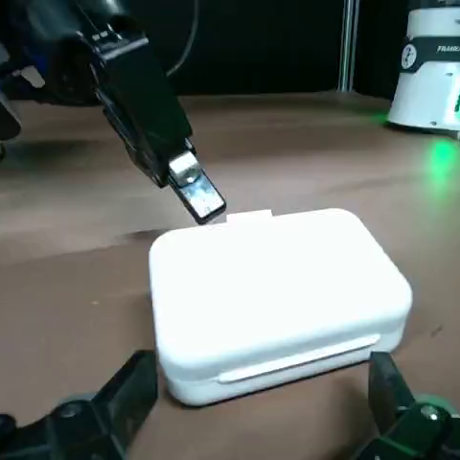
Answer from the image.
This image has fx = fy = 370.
Find the gripper-frame vertical offset from the pointing axis to the box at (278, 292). No need to be exact. Use a full sentence. The gripper-frame vertical offset from the gripper line to the box comes out to 3 cm up.
